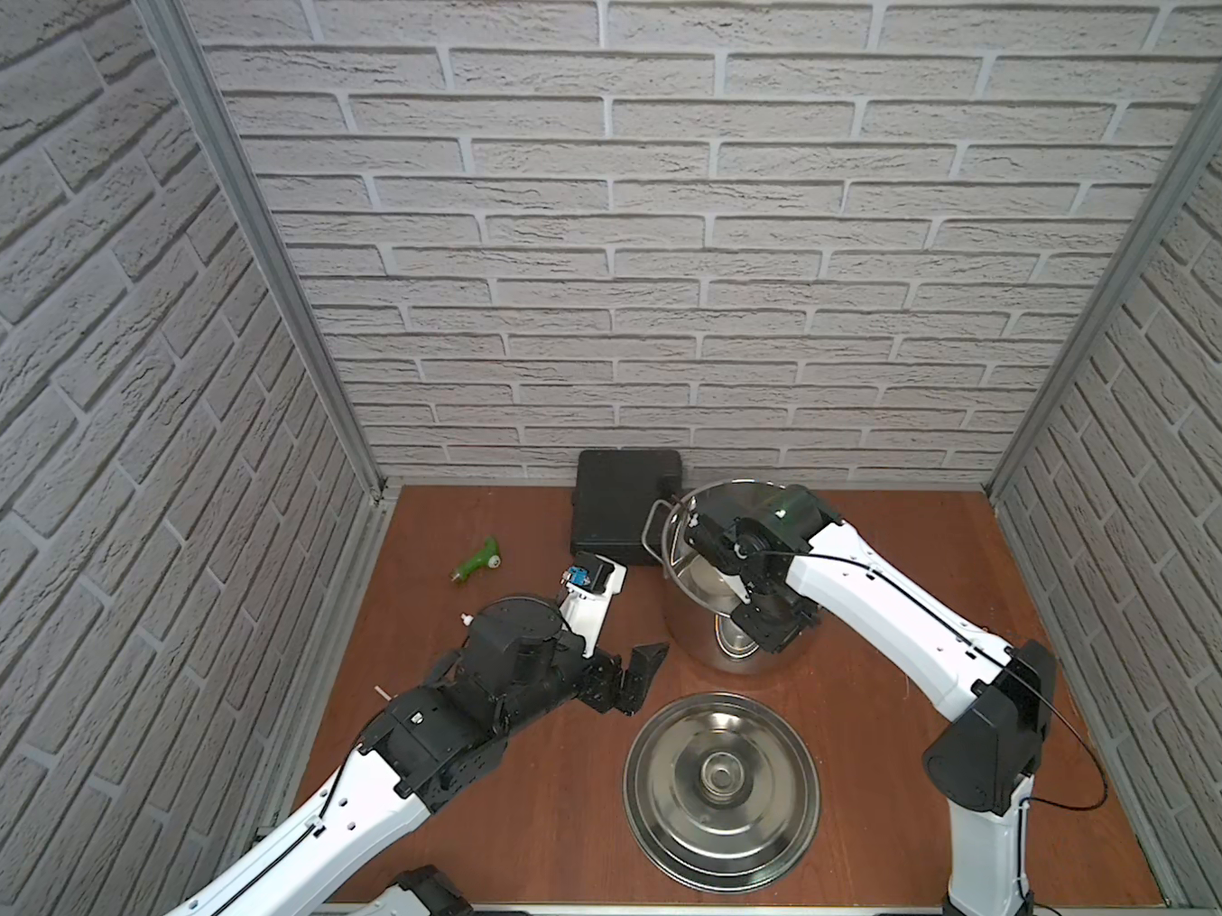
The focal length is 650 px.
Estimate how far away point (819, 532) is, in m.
0.570
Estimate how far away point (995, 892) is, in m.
0.613
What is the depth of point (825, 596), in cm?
56.3
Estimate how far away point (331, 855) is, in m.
0.436
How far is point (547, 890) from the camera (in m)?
0.801
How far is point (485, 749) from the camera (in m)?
0.502
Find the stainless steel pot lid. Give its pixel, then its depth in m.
(723, 789), 0.858 m
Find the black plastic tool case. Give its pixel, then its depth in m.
(615, 489), 1.160 m
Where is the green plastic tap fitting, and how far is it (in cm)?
(487, 555), 109.3 cm
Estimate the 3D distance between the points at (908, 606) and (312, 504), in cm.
93.4
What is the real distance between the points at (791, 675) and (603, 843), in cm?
36.2
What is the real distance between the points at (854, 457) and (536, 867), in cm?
87.3
